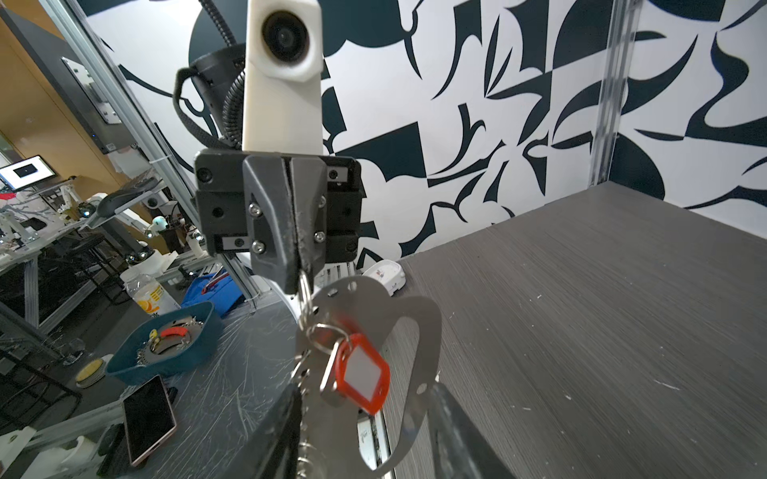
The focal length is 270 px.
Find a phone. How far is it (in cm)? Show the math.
Location: (147, 418)
Endpoints: (124, 424), (174, 416)
Apparent span = √((174 - 124)² + (424 - 416)²) = 51 px
True span ≈ 10.3 cm
Depth = focal length × true span / apparent span = 270 × 10.3 / 51 = 54.5 cm
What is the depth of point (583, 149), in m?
0.729
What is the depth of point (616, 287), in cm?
47.3
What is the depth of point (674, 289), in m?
0.442
